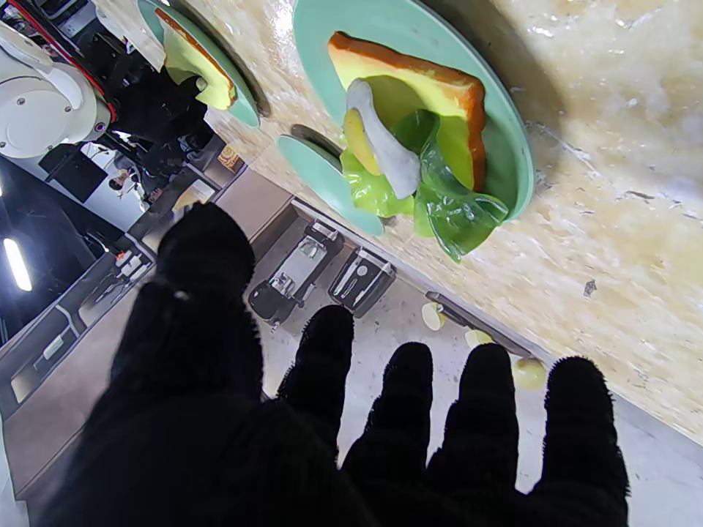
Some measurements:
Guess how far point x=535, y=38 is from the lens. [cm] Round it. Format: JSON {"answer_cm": 16}
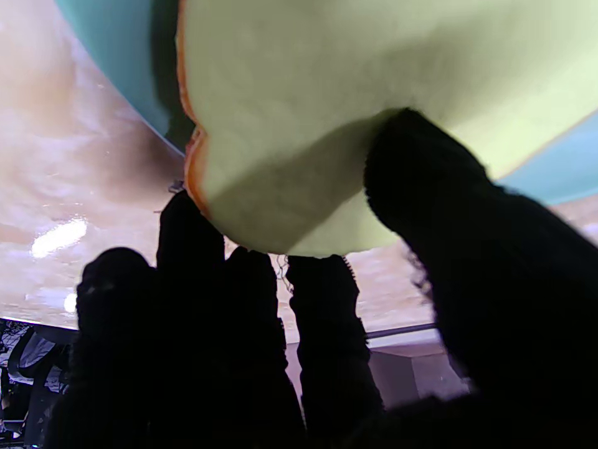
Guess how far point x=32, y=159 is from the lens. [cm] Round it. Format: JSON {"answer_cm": 13}
